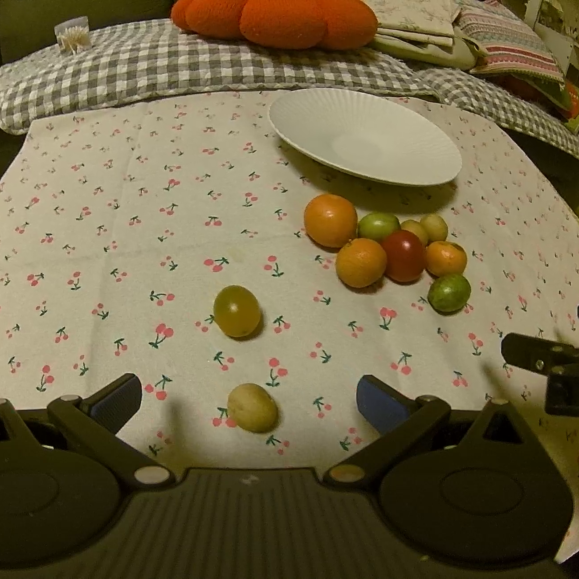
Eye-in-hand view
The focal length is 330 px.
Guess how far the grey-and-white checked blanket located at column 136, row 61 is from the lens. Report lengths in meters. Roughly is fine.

Depth: 0.38 meters.

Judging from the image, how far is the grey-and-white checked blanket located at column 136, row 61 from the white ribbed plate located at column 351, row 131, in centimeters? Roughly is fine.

Roughly 33 centimeters.

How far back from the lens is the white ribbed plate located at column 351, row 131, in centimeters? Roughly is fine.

Looks like 35 centimeters.

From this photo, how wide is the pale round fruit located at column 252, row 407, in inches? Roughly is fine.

About 1 inch across.

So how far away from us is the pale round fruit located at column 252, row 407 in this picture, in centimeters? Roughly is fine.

Roughly 16 centimeters from the viewpoint.

